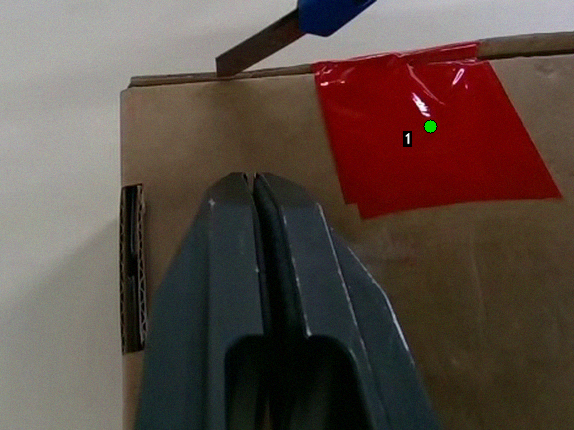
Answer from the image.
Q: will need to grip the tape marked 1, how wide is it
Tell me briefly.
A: About 0.05 m across.
